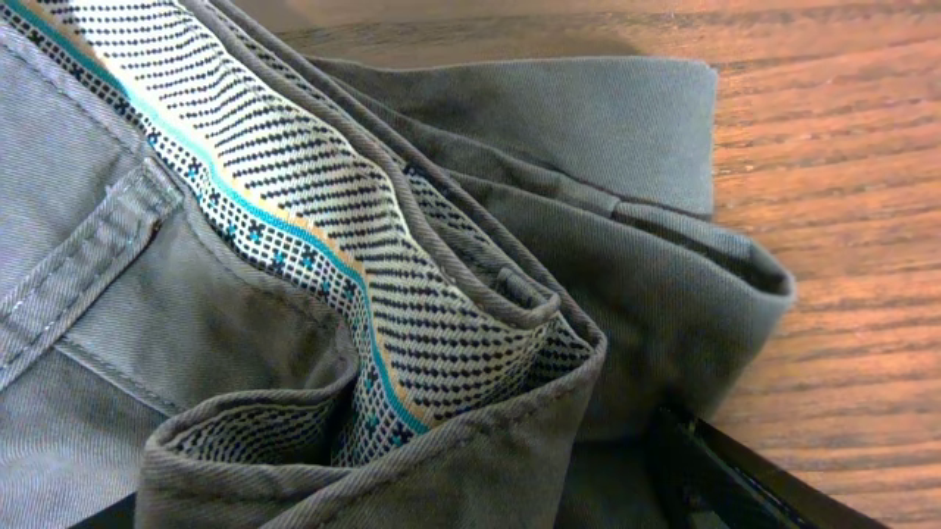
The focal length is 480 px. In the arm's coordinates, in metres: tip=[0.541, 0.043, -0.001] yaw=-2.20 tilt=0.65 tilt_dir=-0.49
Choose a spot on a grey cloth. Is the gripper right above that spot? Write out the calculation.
Grey cloth: pixel (158, 335)
Going straight down, the gripper lands at: (469, 434)
Offset right in the image ≈ -0.074 m
Offset up in the image ≈ 0.019 m
Image right, in the arm's axes = (cos(yaw), sin(yaw)) = (cos(-2.20), sin(-2.20)) = (-0.589, -0.808)
Image up, in the arm's axes = (-sin(yaw), cos(yaw)) = (0.808, -0.589)
Move = offset right × image right + offset up × image up = -0.074 × (-0.589, -0.808) + 0.019 × (0.808, -0.589) = (0.059, 0.049) m
New position = tip + move = (0.541, 0.043) + (0.059, 0.049) = (0.600, 0.092) m
Distance to move = √(0.059² + 0.049²) = 0.077 m
Lined up (within 0.02 m)? 0.077 ≥ 0.02, so no
